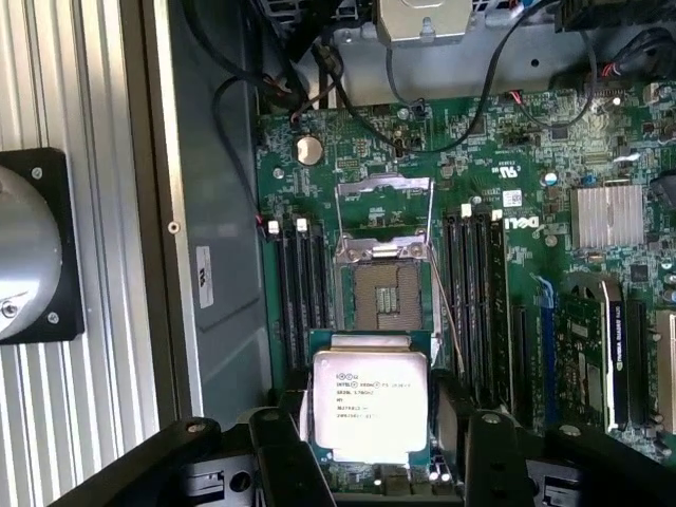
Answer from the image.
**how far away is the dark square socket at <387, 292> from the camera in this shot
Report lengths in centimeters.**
31 centimeters

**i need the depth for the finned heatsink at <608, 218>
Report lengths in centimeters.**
29 centimeters

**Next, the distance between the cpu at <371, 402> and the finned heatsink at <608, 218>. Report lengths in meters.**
0.24 meters

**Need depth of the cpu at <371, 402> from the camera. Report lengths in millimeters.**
139 millimeters

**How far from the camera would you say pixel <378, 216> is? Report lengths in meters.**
0.31 meters

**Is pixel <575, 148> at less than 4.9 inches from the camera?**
nope

